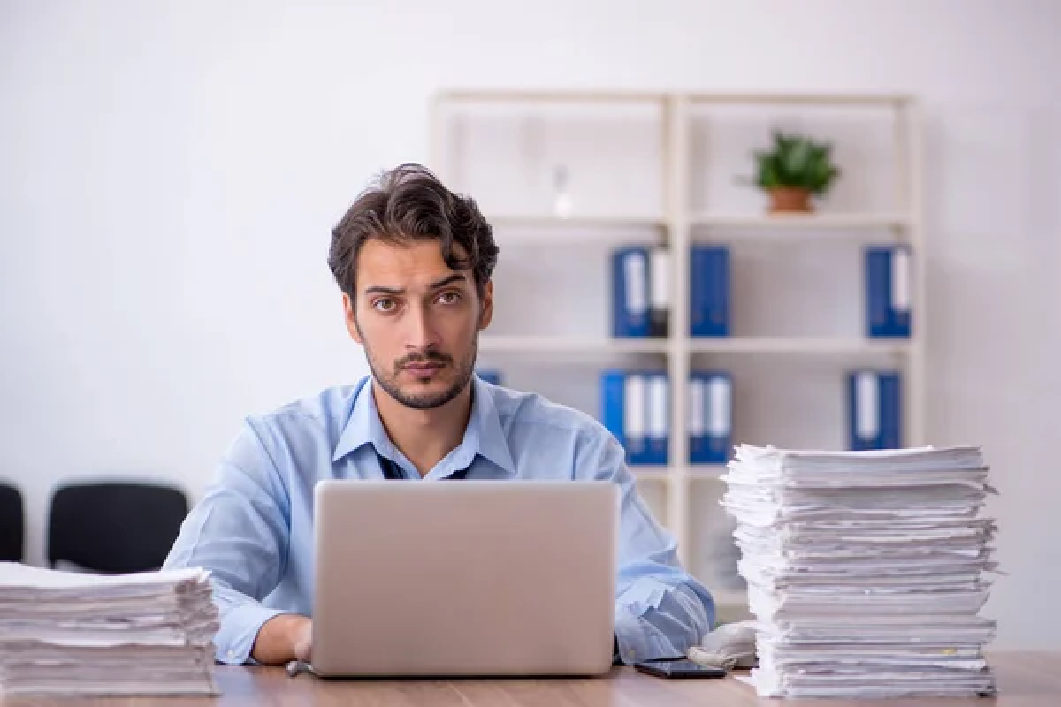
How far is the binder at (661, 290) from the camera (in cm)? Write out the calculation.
Edges: (660, 245), (660, 336)
True size: about 29.3 cm
Size in the image = 336 - 245 = 91 px
Focal length: about 1510 px
Distance from the camera = focal length * true size / size in the image = 1510 * 29.3 / 91 = 486.2 cm
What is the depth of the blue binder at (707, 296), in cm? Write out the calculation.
Edges: (711, 245), (710, 336)
True size: about 29.5 cm
Size in the image = sqrt((711 - 710)^2 + (336 - 245)^2) = 91 px
Distance from the camera = focal length * true size / size in the image = 1510 * 29.5 / 91 = 489.5 cm
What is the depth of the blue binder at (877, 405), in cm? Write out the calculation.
Edges: (874, 370), (874, 449)
True size: about 25.7 cm
Size in the image = 449 - 370 = 79 px
Distance from the camera = focal length * true size / size in the image = 1510 * 25.7 / 79 = 491.2 cm
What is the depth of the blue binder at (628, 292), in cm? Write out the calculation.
Edges: (630, 246), (631, 336)
True size: about 29.2 cm
Size in the image = sqrt((631 - 630)^2 + (336 - 246)^2) = 90 px
Distance from the camera = focal length * true size / size in the image = 1510 * 29.2 / 90 = 489.9 cm
